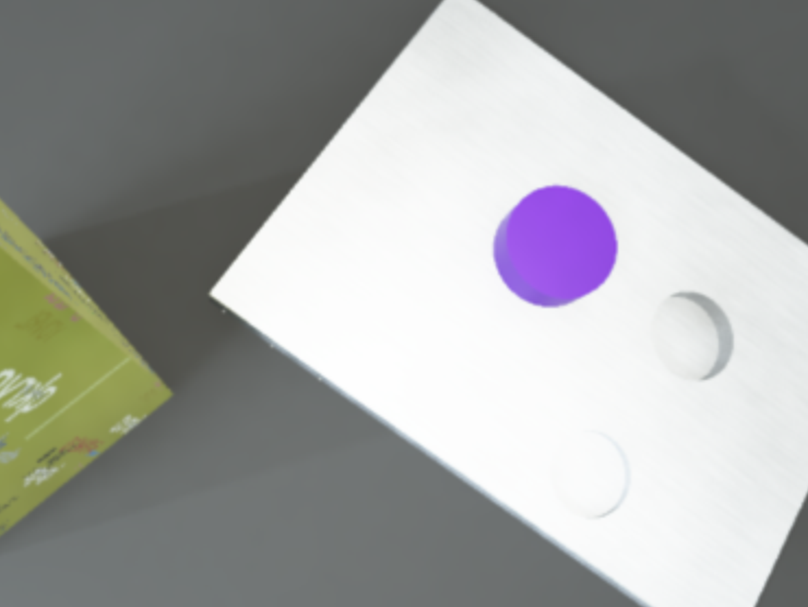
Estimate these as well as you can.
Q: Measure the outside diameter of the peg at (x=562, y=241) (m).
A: 0.04
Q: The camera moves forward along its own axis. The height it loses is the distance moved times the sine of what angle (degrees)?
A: 75
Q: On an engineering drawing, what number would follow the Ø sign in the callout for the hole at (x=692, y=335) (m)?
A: 0.03
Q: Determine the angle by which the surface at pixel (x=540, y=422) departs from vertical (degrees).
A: 90
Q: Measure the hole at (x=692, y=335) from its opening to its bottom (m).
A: 0.01
